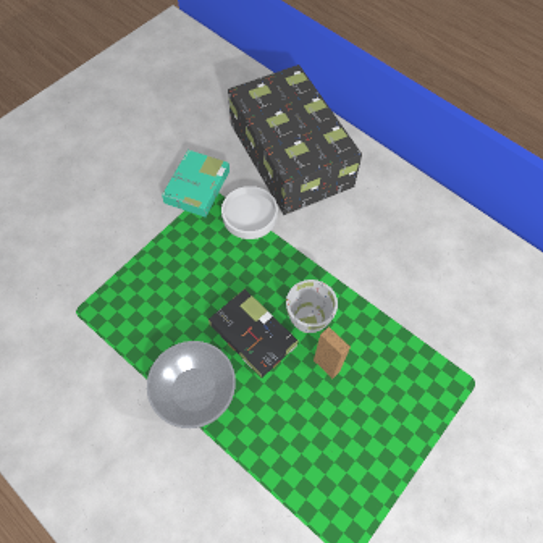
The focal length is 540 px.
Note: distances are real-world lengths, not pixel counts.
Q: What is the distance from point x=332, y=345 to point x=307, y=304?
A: 7 inches
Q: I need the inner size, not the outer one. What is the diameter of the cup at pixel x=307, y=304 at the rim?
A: 3 inches
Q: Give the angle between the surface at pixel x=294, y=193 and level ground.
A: 90°
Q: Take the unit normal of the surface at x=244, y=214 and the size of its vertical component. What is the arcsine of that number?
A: 90°
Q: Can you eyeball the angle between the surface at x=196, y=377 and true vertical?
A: 89°
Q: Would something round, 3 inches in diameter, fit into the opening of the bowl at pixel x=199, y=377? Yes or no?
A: yes
